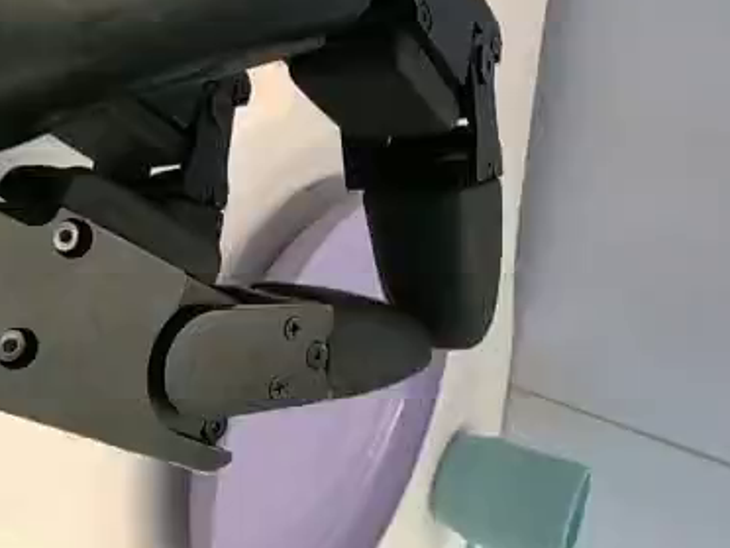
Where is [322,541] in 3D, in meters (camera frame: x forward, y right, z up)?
(0.384, -0.020, -0.129)

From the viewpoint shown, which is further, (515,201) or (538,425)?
(538,425)

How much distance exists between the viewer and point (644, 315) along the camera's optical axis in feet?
1.94

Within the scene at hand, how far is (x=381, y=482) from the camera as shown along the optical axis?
1.362ft

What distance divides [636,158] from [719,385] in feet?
0.60

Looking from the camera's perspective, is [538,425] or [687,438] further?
[538,425]

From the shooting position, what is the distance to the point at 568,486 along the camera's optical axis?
1.713ft

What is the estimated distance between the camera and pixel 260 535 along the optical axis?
13.44 inches

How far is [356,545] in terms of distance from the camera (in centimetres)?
39.4

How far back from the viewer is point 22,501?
0.22 metres

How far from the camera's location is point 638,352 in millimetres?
606

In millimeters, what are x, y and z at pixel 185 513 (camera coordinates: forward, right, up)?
(289, -65, -87)

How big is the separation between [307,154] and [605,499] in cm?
49.2

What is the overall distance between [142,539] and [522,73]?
0.40 meters

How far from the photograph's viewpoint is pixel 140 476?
260 mm

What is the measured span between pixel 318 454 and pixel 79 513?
0.15 meters

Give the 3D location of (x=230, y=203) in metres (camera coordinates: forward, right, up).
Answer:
(0.267, -0.046, 0.025)

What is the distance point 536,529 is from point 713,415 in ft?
0.58

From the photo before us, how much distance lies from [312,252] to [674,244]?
0.38 meters

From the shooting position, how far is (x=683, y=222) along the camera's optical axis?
0.55 metres
